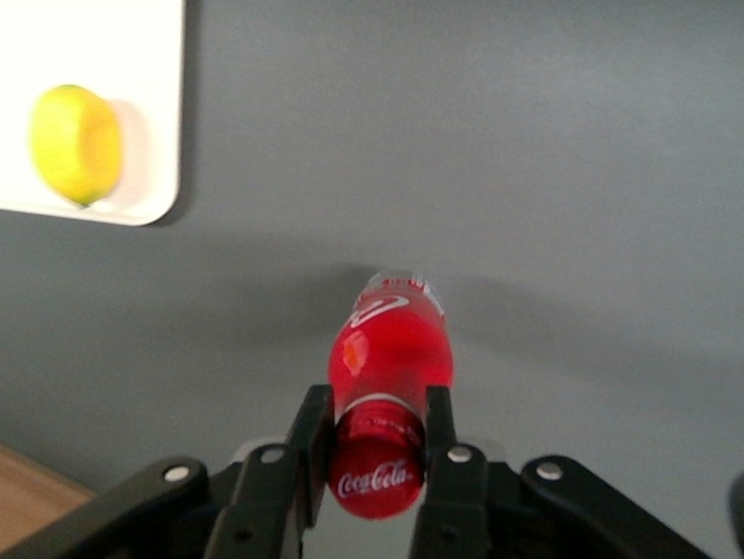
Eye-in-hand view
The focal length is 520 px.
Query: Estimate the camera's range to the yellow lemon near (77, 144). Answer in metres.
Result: 0.34
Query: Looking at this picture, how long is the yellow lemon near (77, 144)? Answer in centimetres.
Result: 8
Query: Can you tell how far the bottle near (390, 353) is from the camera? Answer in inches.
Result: 7
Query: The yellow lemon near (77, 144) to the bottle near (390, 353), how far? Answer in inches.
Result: 11
